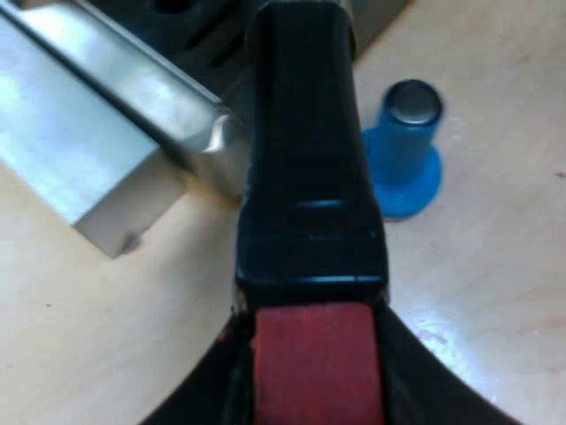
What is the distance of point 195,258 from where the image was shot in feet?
0.88

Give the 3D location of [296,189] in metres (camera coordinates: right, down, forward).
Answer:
(0.001, -0.007, 0.099)

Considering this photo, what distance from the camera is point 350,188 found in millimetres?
99

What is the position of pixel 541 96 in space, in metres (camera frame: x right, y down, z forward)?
(0.137, -0.071, 0.295)

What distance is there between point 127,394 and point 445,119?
8.37 inches

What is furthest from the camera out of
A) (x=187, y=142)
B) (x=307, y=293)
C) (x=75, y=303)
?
(x=75, y=303)

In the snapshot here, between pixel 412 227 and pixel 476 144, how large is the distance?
5.9 cm

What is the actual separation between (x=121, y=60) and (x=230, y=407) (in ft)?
0.67

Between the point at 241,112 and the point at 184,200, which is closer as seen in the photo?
the point at 241,112

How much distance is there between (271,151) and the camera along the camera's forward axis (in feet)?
0.34

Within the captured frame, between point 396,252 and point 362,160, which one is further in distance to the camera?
point 396,252

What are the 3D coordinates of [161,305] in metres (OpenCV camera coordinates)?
(-0.062, 0.038, 0.261)

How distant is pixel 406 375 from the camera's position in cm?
8.5

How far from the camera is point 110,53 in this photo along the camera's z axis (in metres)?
0.25

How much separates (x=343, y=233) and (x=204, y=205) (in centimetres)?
19.4

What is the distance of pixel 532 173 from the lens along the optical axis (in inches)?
11.01

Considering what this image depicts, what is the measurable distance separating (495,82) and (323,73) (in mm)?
219

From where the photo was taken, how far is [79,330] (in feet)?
0.84

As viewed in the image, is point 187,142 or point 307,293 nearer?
point 307,293

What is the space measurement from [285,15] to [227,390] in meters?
0.08

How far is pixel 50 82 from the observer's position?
0.25 metres

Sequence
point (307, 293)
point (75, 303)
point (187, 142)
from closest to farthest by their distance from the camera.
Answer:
point (307, 293) → point (187, 142) → point (75, 303)

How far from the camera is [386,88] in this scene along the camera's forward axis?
0.30 meters
